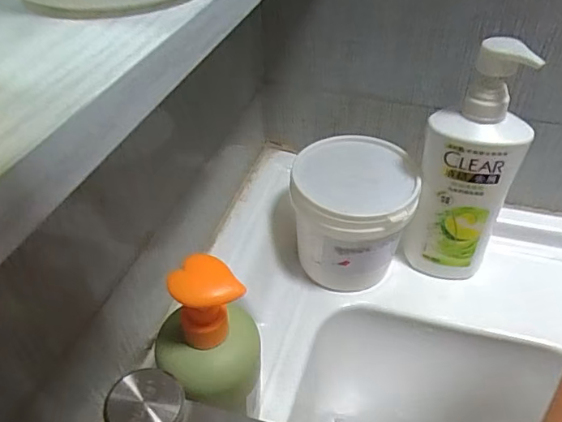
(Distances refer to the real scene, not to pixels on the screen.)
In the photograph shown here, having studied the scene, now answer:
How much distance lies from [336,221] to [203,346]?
17.9cm

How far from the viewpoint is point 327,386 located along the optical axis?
0.532m

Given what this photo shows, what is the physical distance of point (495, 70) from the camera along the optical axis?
0.384 m

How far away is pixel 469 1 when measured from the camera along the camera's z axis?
0.457 m

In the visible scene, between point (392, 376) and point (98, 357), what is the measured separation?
31.5 cm

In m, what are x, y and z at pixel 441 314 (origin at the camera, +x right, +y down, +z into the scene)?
(0.168, 0.108, 0.508)

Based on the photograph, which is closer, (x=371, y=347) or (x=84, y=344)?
(x=84, y=344)

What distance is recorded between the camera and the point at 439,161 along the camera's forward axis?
0.444 metres

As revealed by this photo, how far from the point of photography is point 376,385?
0.525 metres

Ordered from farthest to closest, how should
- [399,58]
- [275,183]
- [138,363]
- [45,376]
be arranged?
[275,183] > [399,58] > [138,363] > [45,376]

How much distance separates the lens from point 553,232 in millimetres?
552

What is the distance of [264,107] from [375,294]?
25.0 centimetres

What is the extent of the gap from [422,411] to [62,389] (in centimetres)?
36.4

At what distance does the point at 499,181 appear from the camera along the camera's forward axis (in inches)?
17.21

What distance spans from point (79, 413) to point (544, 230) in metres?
0.505

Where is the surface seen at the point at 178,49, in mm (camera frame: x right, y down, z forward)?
(-34, -53, 159)

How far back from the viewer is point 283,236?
0.522 meters

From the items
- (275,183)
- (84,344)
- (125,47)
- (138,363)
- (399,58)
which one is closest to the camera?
(125,47)

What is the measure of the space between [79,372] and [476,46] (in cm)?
45.8

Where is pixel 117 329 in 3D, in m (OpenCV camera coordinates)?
(-0.126, 0.091, 0.375)

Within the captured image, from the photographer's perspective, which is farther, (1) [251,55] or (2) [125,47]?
(1) [251,55]

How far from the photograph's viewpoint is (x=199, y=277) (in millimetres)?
289

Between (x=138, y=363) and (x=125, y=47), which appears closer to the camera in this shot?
(x=125, y=47)
